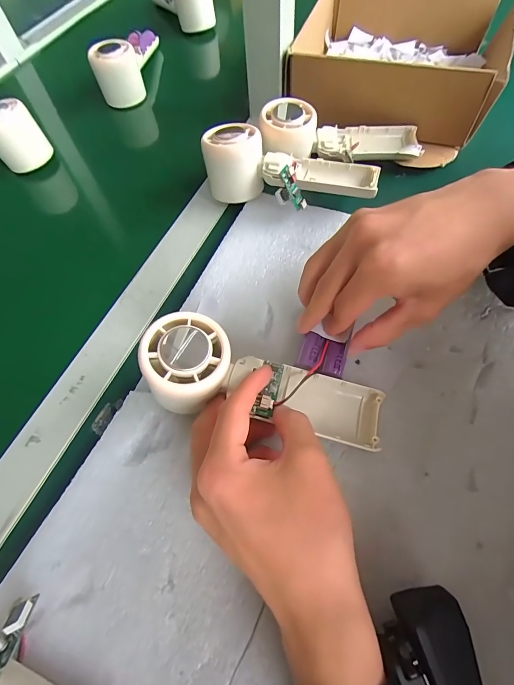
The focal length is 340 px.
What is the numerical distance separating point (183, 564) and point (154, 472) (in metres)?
0.059

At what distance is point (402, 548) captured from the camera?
205mm

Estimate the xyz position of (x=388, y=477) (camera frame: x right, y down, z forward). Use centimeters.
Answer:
(8.7, 8.9, 22.6)

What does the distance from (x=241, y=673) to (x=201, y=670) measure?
0.022m

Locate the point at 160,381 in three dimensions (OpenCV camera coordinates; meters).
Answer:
(-0.057, 0.023, 0.201)

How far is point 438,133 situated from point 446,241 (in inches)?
10.22

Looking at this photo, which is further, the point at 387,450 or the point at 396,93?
the point at 396,93

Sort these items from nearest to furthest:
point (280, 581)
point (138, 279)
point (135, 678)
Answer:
point (280, 581)
point (135, 678)
point (138, 279)

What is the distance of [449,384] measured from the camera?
249 millimetres

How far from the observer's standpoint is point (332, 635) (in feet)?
0.472

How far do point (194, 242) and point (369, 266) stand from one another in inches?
8.01

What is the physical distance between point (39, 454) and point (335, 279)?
24.6 centimetres

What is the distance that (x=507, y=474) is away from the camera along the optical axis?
0.217 metres

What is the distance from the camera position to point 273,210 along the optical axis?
0.336m

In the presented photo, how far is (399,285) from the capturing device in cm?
18.5

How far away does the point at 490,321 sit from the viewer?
270 mm

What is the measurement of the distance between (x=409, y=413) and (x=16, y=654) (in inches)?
10.71

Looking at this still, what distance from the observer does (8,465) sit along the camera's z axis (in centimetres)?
24.7

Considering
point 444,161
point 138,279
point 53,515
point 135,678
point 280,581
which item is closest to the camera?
point 280,581

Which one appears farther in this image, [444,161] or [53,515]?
[444,161]

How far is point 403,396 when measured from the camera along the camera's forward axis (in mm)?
249

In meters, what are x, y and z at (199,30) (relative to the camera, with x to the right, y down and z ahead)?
(-0.088, -0.478, 0.524)
